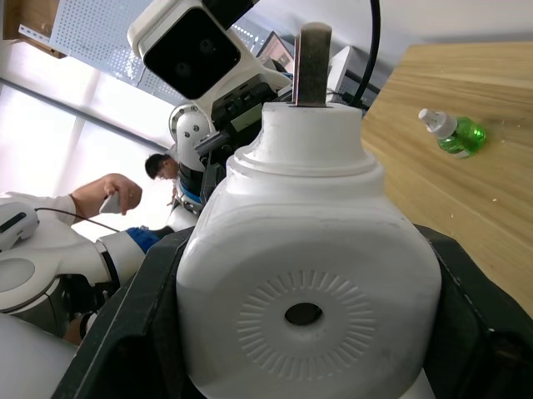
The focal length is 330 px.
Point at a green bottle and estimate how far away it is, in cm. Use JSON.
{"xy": [460, 136], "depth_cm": 39.7}
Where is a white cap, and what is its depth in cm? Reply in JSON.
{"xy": [441, 124], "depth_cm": 38.9}
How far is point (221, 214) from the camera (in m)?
0.07
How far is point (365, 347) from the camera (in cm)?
7.1
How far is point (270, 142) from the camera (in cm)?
6.9
